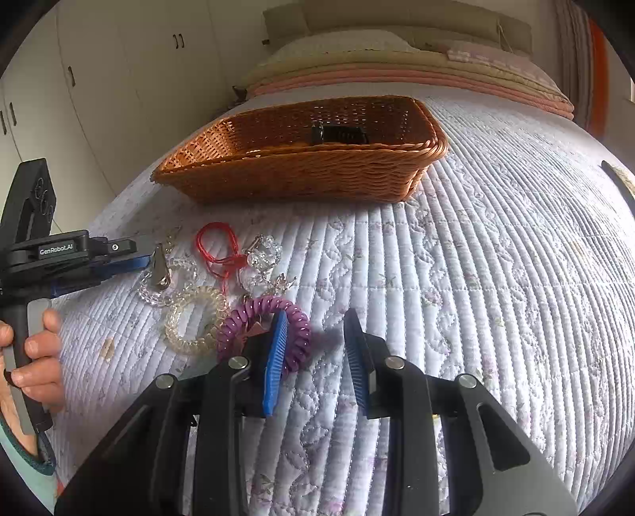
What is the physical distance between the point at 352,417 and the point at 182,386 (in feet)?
0.253

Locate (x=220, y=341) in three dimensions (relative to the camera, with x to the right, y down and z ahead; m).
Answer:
(-0.054, 0.046, 0.124)

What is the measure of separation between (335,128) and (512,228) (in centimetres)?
19.2

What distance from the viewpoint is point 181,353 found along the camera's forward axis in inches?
5.35

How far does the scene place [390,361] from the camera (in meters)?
0.077

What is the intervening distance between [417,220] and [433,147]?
6.4 cm

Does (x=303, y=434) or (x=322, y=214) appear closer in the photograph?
(x=303, y=434)

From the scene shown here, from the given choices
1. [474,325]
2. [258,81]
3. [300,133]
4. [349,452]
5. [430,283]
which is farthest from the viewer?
[258,81]

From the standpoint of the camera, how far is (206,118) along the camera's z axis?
1462mm

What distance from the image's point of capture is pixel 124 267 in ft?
0.583

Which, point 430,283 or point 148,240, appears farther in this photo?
point 148,240

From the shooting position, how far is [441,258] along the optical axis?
15.5 centimetres

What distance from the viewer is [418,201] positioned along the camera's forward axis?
20.2 cm

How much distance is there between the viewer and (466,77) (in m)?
0.700

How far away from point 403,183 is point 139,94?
1533 millimetres

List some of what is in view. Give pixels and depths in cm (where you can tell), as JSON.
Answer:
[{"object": "red cord bracelet", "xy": [216, 248]}, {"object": "purple coil hair tie", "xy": [266, 321]}, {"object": "crystal ornament", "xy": [262, 257], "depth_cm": 17.7}, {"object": "black watch", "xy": [337, 134], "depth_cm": 22.1}, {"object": "clear coil hair tie", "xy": [194, 321]}, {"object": "quilted bedspread", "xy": [496, 278], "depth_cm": 13.3}]

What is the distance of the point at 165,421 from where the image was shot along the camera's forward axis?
49mm

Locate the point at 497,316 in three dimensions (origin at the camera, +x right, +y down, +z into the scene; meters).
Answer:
(0.109, 0.035, 0.116)
